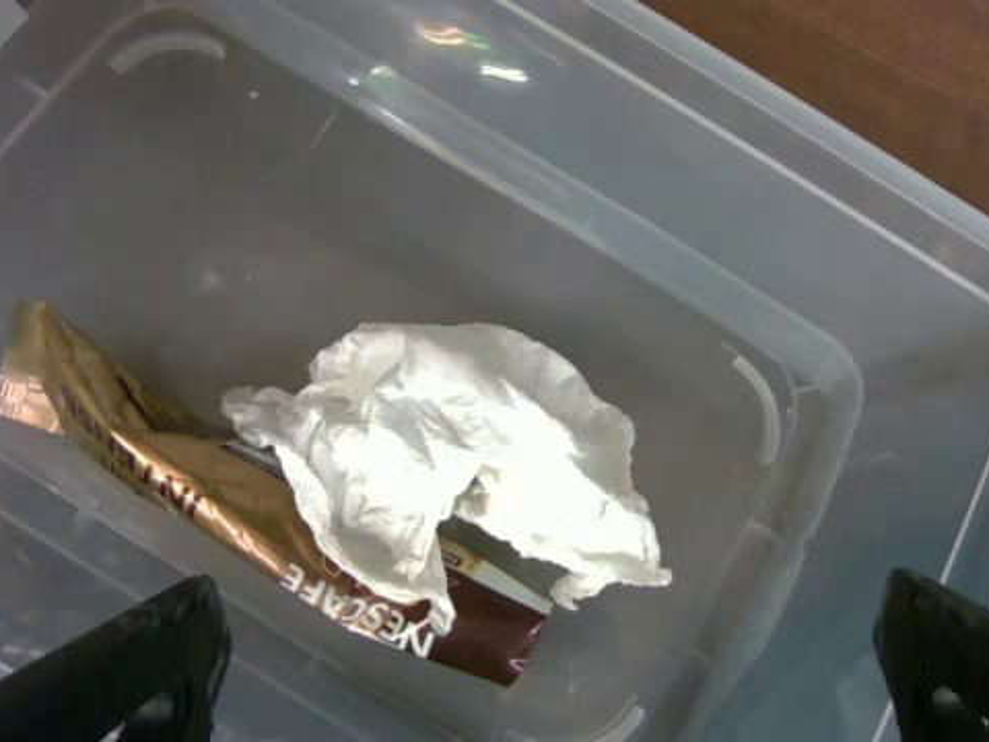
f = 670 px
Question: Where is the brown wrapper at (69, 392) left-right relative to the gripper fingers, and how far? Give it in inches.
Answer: 5.4 in left, approximately.

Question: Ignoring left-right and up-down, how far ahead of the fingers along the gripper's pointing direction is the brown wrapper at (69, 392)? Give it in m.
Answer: 0.094 m from the fingertips.

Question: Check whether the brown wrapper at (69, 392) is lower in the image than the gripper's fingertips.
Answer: No.

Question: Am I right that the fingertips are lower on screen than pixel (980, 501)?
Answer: Yes.

